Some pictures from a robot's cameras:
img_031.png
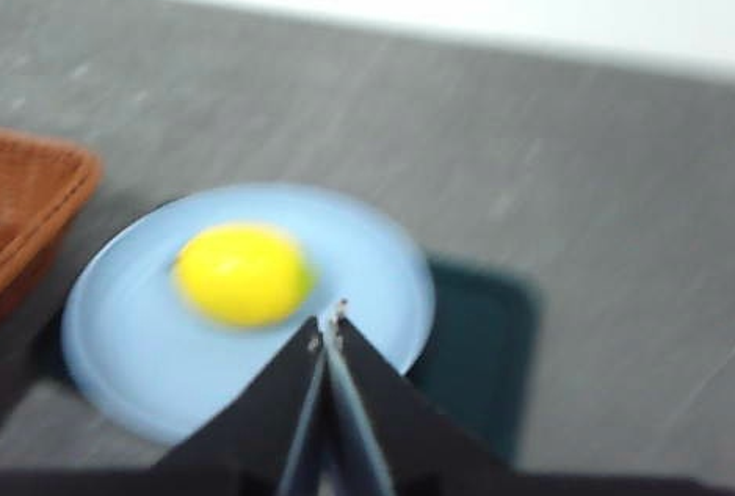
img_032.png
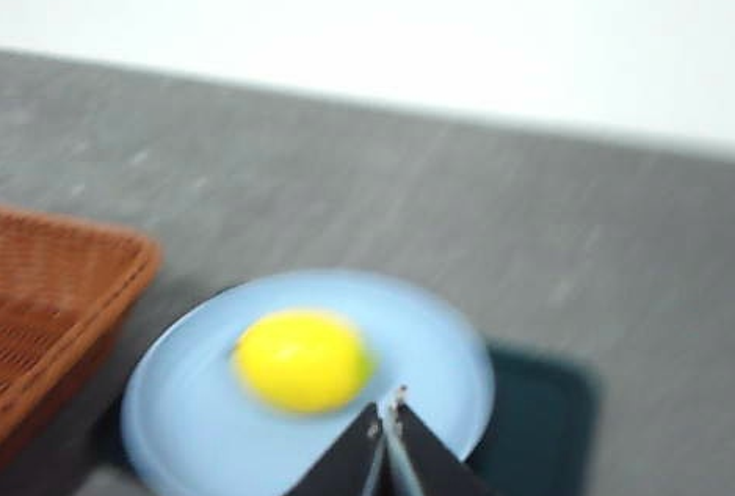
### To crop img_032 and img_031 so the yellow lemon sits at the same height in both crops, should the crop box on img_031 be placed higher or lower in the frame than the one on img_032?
higher

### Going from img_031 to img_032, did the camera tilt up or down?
up

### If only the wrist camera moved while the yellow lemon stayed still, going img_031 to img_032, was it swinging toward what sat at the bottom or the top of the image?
the top

